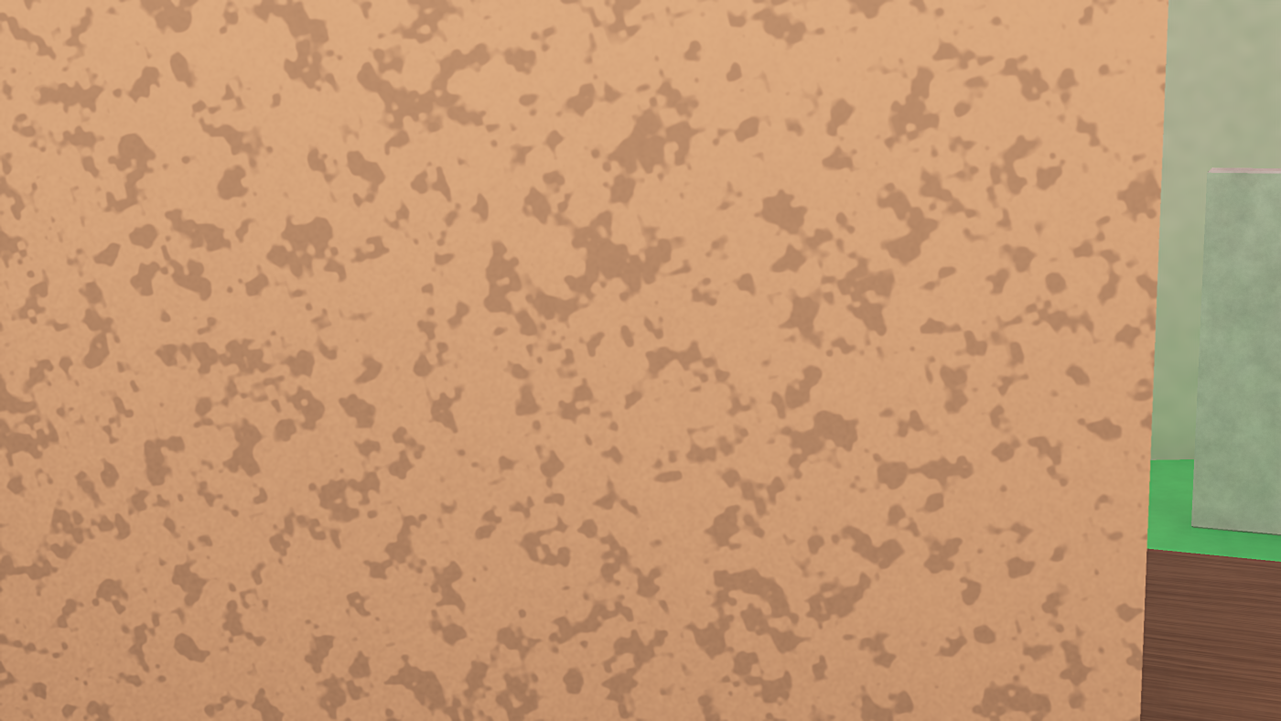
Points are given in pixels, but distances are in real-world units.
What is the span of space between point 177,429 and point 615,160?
0.05m

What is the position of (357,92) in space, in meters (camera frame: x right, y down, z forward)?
(-0.027, -0.025, 0.157)

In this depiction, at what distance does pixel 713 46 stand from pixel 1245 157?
12.453 feet

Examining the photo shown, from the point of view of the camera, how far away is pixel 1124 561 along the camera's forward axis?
0.15 metres

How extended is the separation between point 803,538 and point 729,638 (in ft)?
0.04

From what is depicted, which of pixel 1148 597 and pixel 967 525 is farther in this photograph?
pixel 1148 597

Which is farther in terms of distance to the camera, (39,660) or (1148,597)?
(1148,597)

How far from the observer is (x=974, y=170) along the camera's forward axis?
148 millimetres

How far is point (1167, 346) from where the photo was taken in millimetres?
3762

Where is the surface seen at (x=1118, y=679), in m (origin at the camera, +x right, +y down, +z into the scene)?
(0.044, 0.030, 0.154)

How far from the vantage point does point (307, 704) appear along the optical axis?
0.562 feet

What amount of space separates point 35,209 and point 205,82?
0.90 inches

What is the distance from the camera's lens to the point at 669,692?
0.16 meters

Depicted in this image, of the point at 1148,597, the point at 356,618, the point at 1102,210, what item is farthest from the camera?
the point at 1148,597

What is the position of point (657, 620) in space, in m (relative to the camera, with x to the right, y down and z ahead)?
(0.002, 0.025, 0.162)

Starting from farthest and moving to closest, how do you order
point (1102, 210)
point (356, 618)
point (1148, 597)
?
point (1148, 597)
point (356, 618)
point (1102, 210)

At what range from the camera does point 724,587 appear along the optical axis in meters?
0.16

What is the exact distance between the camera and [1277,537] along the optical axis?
3224 mm

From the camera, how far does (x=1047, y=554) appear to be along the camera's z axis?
15.3cm

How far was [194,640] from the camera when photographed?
17.2 cm

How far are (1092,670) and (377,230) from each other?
3.12 inches
